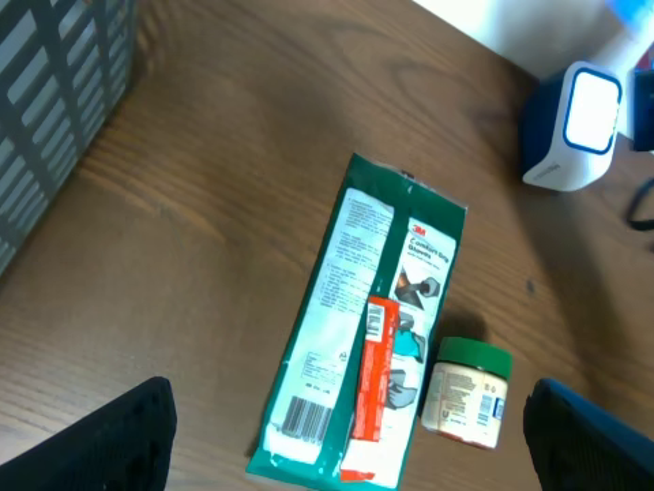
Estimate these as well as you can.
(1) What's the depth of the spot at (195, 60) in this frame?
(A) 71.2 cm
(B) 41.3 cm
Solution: B
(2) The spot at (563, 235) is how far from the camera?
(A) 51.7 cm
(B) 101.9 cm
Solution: A
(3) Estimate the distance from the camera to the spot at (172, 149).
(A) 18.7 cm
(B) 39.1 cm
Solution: B
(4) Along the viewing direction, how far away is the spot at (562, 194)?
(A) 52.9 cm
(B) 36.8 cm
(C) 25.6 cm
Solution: A
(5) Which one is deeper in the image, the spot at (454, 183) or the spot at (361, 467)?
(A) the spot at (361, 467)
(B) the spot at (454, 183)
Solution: B
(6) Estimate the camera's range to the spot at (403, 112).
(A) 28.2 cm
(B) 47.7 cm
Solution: B
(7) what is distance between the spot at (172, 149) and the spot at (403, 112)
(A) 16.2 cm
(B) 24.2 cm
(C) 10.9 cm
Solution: B
